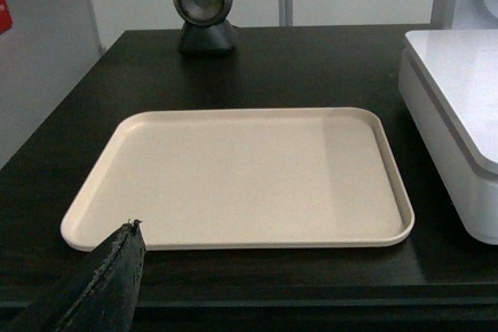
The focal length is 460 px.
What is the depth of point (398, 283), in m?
0.350
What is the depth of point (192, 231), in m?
0.400
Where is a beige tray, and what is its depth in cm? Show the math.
Pixel: (212, 179)
Edge pixels: (86, 180), (400, 176)
Size in the image = √((400 − 86)² + (180 − 176)²) = 314 px
Physical size ≈ 30.7 cm
Depth = focal length × physical size ÷ size in the image = 460 × 30.7 ÷ 314 = 45.0 cm
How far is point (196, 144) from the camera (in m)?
0.521
